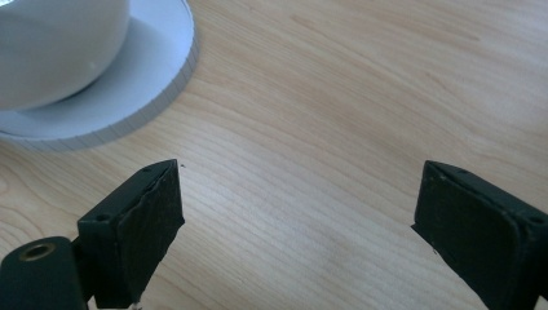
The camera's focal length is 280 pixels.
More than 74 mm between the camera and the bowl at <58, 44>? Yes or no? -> Yes
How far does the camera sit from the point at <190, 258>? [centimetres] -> 15.6 cm
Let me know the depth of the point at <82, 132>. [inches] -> 6.8 in
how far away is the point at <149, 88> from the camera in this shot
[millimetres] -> 188 mm
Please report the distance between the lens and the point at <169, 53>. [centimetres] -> 20.1 cm
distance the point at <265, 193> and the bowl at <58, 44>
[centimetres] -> 13.2 cm
